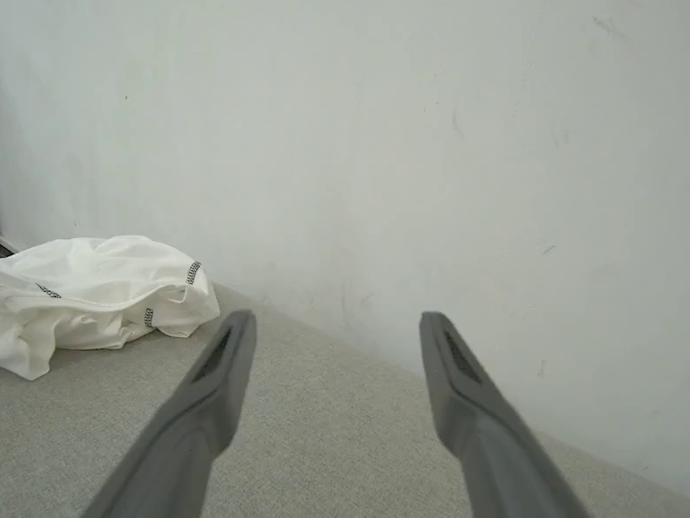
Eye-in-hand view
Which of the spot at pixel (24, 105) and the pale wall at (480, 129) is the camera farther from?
The spot at pixel (24, 105) is farther.
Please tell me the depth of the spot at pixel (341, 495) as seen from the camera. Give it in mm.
Roughly 258 millimetres from the viewpoint.
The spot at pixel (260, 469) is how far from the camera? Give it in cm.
27.0 centimetres or so.
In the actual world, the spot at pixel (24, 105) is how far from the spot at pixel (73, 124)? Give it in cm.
Close to 27.3 centimetres.
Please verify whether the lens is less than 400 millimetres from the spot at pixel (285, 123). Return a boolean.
false
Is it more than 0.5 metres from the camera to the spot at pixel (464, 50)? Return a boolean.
false
